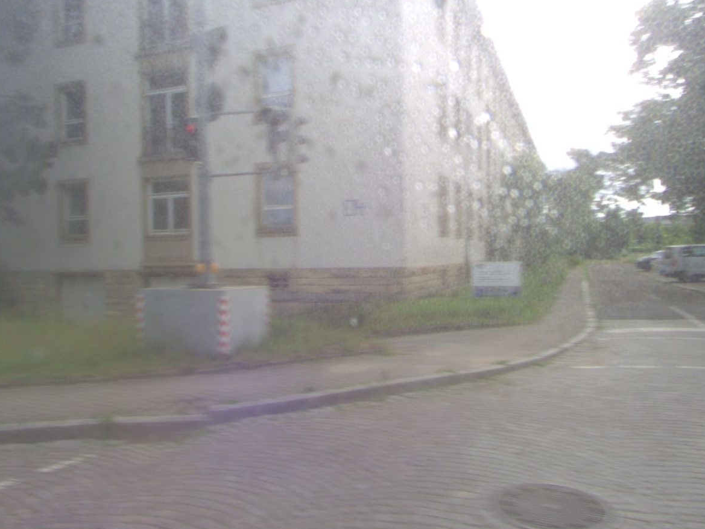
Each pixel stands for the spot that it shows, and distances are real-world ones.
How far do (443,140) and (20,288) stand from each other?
17.1m

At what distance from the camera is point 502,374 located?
27.3 feet

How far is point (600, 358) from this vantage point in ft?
30.3

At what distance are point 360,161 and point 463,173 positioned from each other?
9453 mm

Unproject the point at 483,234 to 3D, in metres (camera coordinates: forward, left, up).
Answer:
(31.05, -6.80, 1.52)

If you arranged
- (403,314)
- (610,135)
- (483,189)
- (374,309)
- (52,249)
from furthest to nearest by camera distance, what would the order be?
(483,189), (610,135), (52,249), (374,309), (403,314)

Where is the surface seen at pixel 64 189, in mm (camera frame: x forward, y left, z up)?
(21868, 10780, 2692)

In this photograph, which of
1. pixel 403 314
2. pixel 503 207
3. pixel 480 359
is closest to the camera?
pixel 480 359

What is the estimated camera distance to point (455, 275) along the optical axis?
78.6ft

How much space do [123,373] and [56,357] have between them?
1.08 metres

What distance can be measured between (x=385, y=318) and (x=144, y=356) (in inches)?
299

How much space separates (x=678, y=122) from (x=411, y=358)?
18552 mm

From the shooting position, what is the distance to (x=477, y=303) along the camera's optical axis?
14134 millimetres

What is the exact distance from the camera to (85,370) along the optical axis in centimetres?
743

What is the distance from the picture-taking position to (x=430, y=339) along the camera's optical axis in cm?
1189

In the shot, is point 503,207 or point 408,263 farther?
point 503,207

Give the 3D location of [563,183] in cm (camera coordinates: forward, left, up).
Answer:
(3333, -1173, 437)

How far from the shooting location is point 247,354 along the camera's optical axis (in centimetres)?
834

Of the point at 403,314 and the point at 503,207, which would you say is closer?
the point at 403,314

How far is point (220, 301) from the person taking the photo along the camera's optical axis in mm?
8033

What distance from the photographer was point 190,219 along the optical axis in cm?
2327

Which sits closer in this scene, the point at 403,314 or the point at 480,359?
the point at 480,359

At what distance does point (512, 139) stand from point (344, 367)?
40.0m
